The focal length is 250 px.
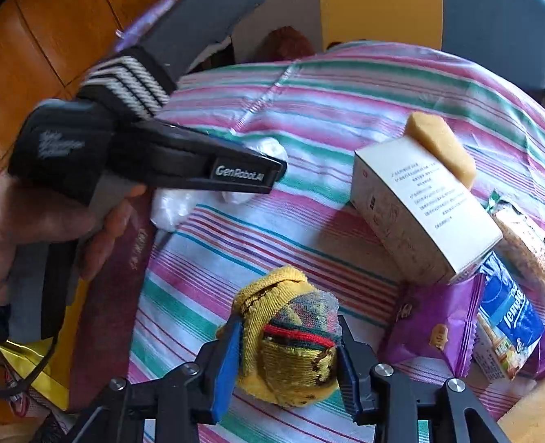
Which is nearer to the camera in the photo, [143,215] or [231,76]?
[143,215]

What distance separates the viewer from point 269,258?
175 millimetres

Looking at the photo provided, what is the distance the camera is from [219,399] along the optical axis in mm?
62

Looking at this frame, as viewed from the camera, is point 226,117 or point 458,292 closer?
point 458,292

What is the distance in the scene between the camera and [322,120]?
25.6 centimetres

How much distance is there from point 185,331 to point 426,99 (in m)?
0.345

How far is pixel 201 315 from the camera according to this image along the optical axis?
15.9 centimetres

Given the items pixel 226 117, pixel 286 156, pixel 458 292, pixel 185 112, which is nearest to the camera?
pixel 458 292

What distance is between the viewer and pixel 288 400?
0.279 feet

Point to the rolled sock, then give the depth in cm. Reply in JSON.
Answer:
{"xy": [293, 349], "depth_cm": 8.0}

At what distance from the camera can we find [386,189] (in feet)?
0.441

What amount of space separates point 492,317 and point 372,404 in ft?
0.358

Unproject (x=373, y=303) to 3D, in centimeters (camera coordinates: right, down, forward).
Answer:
(6.3, 5.0, 14.2)

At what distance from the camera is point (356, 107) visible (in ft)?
0.854

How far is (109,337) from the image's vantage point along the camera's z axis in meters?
0.137

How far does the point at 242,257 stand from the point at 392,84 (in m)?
0.280

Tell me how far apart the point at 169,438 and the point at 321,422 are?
0.350ft

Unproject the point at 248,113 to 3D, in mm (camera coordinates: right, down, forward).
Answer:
(-32, -139, 300)
